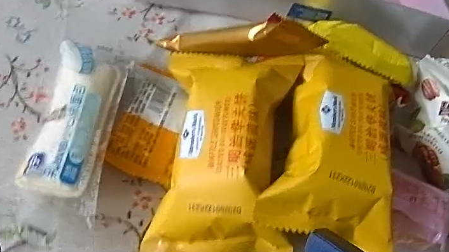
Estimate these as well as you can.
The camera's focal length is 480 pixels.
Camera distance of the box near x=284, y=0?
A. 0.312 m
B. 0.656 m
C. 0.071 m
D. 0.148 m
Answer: A.
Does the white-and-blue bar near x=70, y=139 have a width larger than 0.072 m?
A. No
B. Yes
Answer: A.
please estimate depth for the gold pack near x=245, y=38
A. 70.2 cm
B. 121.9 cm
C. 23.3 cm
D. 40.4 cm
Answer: C.
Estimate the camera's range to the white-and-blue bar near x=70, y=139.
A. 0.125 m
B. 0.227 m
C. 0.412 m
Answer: B.
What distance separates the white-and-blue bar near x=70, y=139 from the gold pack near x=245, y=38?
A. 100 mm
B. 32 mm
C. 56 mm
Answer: A.
